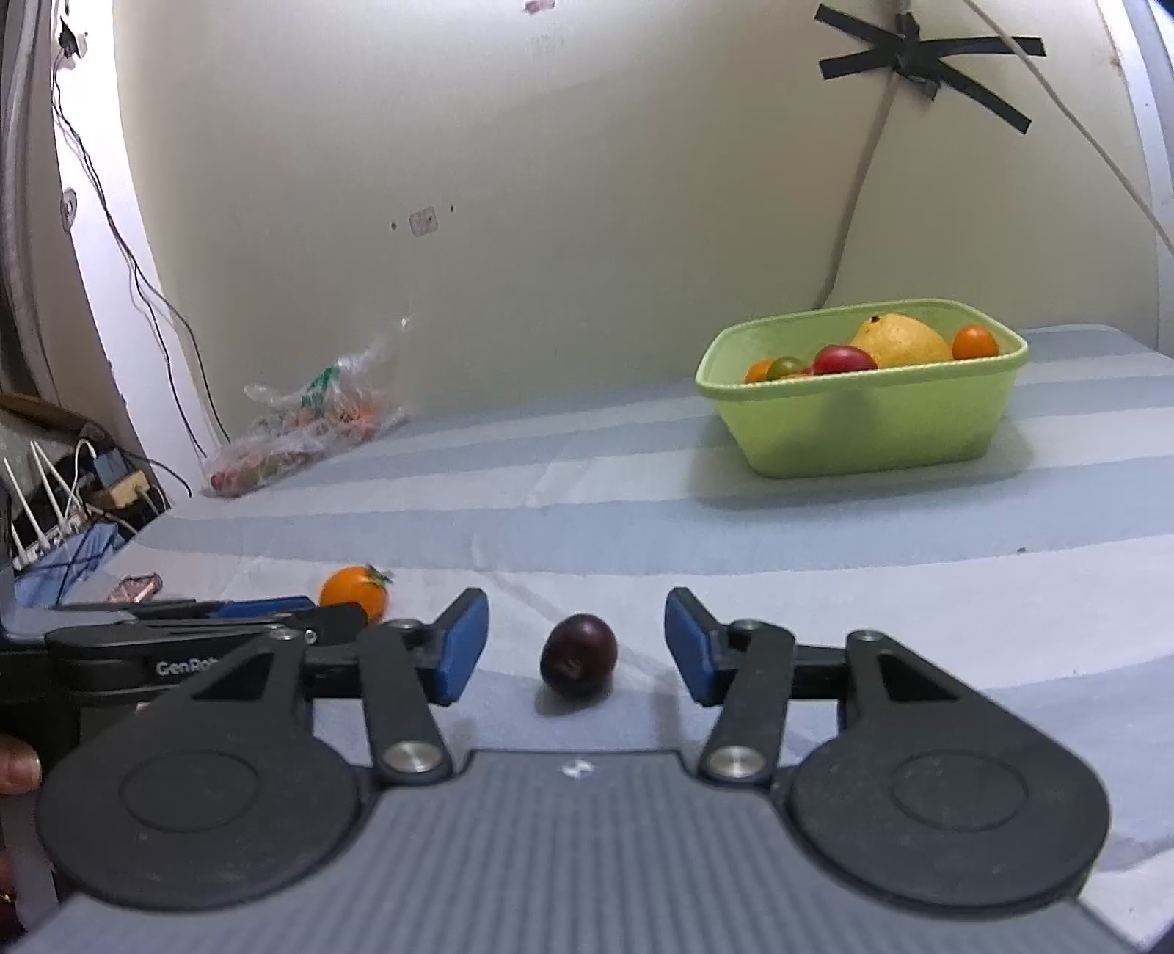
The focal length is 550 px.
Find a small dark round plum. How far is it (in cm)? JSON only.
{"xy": [580, 650], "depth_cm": 16.2}
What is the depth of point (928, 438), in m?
0.212
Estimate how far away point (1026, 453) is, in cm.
19.8
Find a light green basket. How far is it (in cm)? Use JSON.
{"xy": [919, 415], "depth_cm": 20.6}
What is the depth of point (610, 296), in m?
0.493
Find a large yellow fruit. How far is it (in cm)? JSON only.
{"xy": [894, 339], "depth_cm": 22.1}
